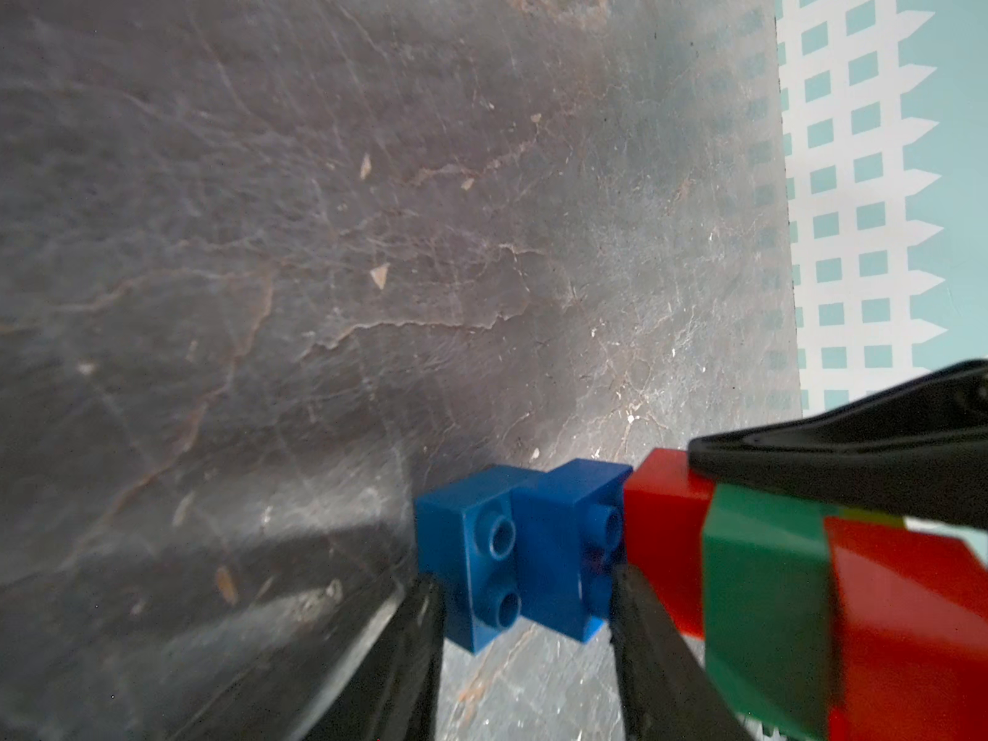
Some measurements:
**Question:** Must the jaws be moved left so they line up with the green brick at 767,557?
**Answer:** No.

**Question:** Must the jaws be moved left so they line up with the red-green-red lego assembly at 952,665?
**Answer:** No.

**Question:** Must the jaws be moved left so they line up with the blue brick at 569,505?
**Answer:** No.

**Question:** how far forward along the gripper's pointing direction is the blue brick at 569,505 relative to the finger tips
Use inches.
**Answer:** 0.4

